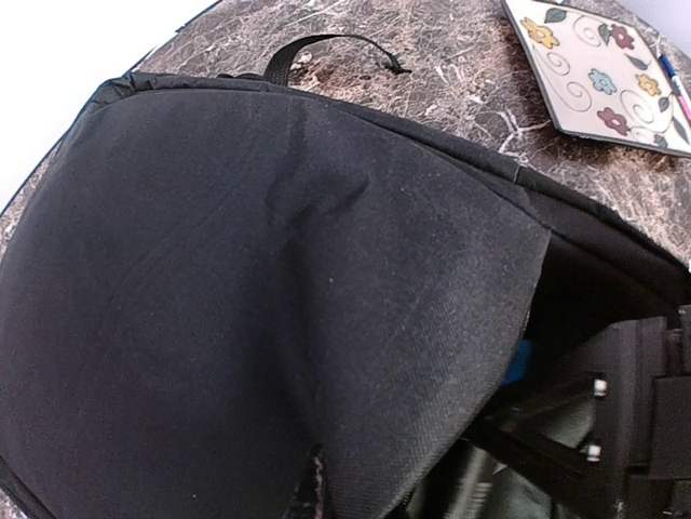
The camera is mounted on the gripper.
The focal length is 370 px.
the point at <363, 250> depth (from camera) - 15 centimetres
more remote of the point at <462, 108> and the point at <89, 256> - the point at <462, 108>
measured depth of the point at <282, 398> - 15 centimetres
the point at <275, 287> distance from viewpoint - 17 centimetres
